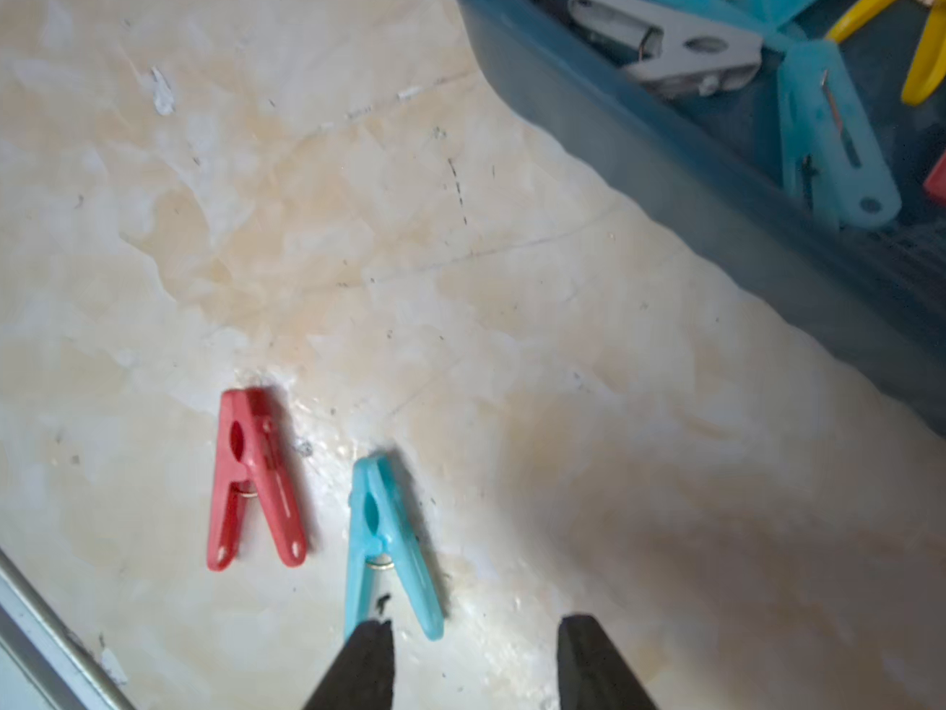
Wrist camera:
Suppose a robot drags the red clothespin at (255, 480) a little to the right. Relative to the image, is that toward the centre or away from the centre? toward the centre
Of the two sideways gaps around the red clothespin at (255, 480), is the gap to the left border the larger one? no
